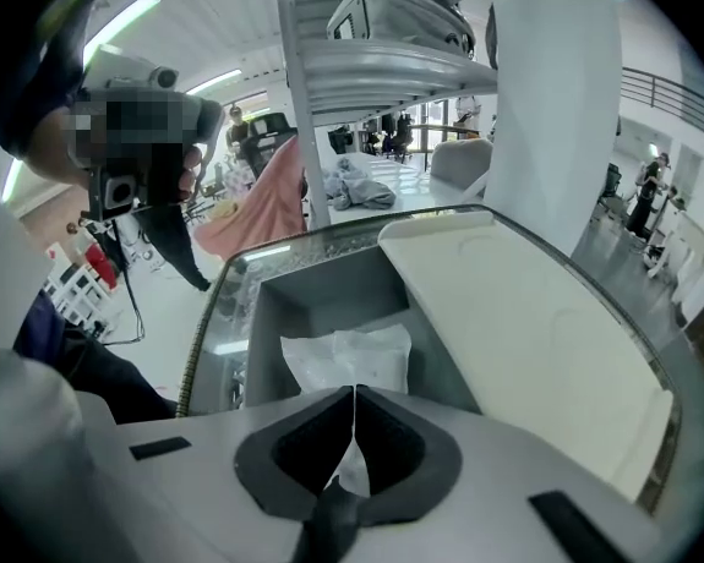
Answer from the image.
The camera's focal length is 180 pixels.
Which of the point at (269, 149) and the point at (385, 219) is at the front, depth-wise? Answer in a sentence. The point at (269, 149) and the point at (385, 219) differ in depth, and the closer of them is the point at (385, 219).
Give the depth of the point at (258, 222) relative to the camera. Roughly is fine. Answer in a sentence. Looking through the camera, the point at (258, 222) is about 85 cm away.
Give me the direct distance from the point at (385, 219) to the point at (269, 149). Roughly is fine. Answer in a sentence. The estimated distance from the point at (269, 149) to the point at (385, 219) is 140 cm.
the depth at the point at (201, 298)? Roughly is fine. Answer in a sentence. The distance from the camera to the point at (201, 298) is 120 cm.
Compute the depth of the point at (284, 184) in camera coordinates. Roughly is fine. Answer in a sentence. The point at (284, 184) has a depth from the camera of 82 cm.
